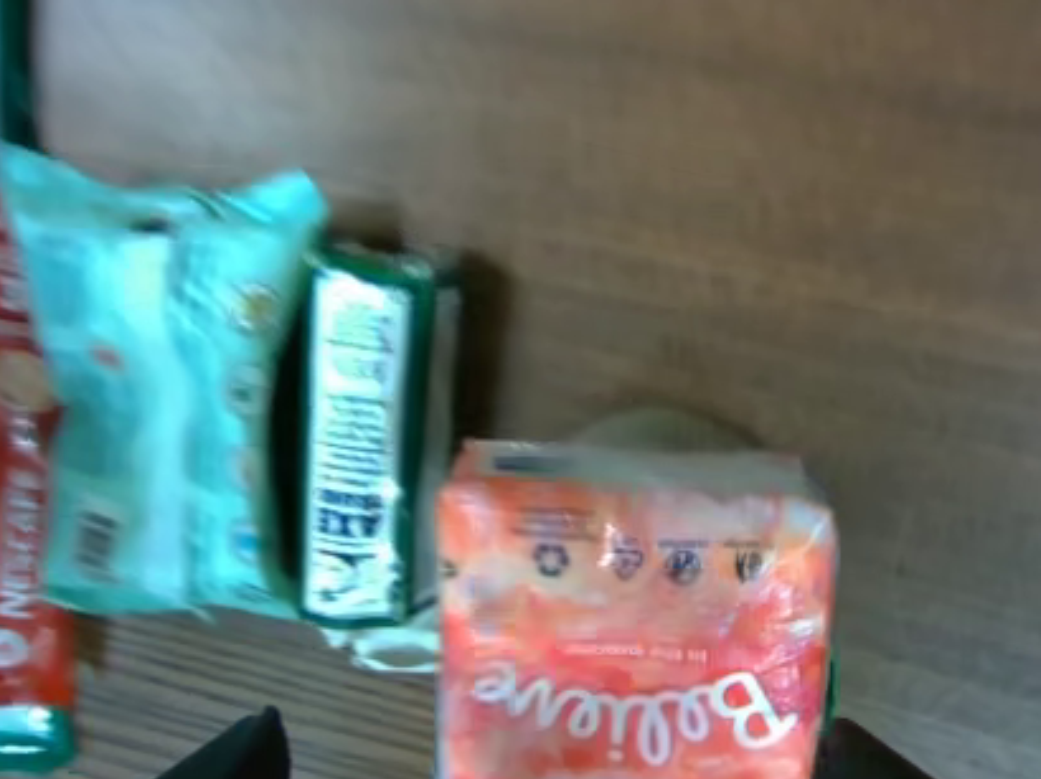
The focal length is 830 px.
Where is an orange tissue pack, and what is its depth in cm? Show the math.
Position in the image: (630, 645)
Edge pixels: (441, 676), (824, 680)
Apparent size = √((824 − 441)² + (680 − 676)²) = 383 px
True size ≈ 5.4 cm
Distance from the camera = focal length × true size / apparent size = 830 × 5.4 / 383 = 11.7 cm
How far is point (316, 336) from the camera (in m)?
0.192
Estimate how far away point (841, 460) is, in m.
0.212
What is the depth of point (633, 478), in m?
0.112
